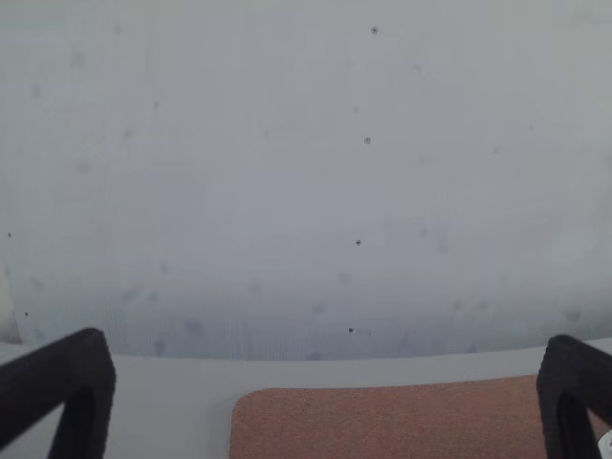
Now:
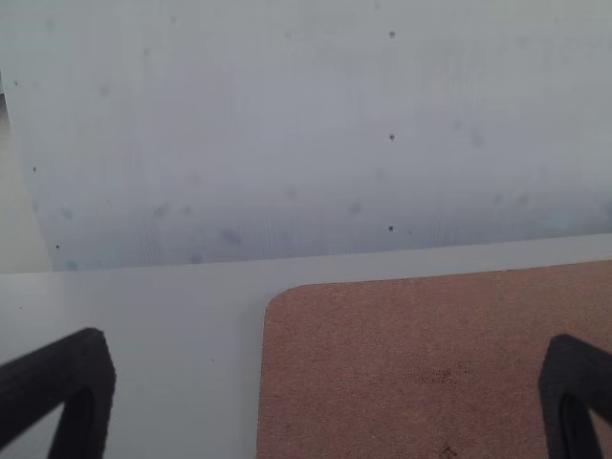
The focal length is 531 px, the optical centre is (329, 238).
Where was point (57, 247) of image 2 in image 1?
[26, 314]
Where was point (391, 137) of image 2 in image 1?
[358, 242]
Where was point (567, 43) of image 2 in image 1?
[540, 152]
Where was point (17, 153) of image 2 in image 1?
out of view
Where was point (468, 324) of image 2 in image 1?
[424, 433]
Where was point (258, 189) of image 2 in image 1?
[225, 283]
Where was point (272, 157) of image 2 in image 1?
[240, 253]
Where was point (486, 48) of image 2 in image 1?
[458, 157]
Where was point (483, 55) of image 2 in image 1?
[455, 164]
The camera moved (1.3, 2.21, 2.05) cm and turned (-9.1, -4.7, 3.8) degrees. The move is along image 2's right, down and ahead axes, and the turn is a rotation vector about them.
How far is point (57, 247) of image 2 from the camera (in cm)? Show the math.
Same point in image 1: (26, 314)
Lens distortion: too large to triangulate
Estimated depth ≈ 80.6 cm
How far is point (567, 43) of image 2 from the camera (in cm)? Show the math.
Same point in image 1: (540, 152)
Lens distortion: too large to triangulate
Estimated depth ≈ 66.1 cm
